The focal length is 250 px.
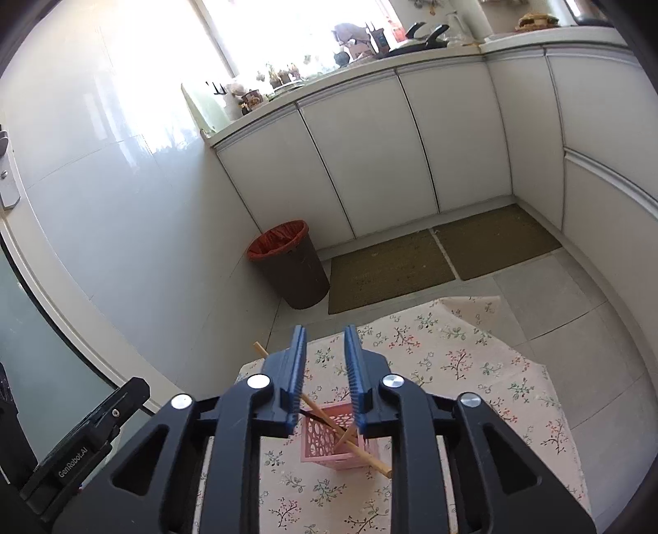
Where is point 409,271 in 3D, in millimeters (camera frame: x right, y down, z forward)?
(331, -3, 953)

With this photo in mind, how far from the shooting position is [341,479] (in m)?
0.27

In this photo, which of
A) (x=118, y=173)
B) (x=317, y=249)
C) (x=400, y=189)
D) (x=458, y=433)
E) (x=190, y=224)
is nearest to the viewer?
(x=458, y=433)

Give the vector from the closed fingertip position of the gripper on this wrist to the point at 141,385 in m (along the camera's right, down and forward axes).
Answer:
(-0.132, 0.045, 0.003)

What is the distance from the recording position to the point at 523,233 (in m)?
0.81

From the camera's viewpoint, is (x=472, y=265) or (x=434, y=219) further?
(x=434, y=219)

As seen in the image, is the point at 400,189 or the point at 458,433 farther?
the point at 400,189

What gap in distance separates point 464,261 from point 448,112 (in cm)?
59.2

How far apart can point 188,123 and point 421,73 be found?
920 millimetres

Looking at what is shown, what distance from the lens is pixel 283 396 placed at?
0.08m

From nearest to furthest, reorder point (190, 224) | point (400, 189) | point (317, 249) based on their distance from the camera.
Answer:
point (190, 224) < point (400, 189) < point (317, 249)

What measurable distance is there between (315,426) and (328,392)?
0.12m

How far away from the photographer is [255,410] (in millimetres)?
72

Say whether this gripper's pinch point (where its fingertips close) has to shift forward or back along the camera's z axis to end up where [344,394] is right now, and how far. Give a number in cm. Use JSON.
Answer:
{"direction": "forward", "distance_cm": 25.9}

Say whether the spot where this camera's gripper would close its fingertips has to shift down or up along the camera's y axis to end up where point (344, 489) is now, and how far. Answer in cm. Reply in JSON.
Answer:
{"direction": "down", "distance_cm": 27.1}

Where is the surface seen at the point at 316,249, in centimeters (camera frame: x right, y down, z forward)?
(-4.0, -10.8, 119.8)

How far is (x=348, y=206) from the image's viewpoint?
105.0 centimetres

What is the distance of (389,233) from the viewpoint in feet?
3.70

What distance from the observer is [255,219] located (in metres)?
1.12

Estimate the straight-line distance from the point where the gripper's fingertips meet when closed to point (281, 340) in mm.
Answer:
871

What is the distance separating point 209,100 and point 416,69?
0.92 m

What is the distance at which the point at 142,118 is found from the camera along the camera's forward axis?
0.55 meters

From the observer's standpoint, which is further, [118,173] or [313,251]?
[313,251]

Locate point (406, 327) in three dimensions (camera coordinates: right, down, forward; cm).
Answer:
(14.8, 9.9, 43.4)

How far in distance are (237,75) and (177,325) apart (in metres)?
1.51

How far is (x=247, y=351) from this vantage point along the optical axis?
837 mm

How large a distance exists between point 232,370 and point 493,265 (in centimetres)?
97.3
